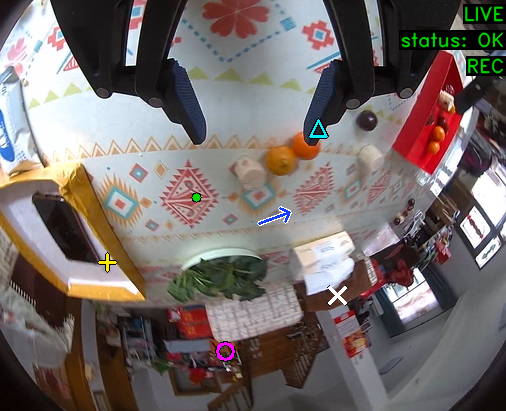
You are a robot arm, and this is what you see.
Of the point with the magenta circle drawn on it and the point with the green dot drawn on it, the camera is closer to the point with the green dot drawn on it.
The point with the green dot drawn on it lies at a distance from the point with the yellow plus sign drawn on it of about 23.5 centimeters.
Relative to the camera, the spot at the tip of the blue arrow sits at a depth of 31.5 centimeters.
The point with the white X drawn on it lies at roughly 81.0 centimeters from the camera.
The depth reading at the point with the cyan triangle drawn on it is 9.7 centimeters.
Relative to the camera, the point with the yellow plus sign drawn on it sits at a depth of 26.2 centimeters.
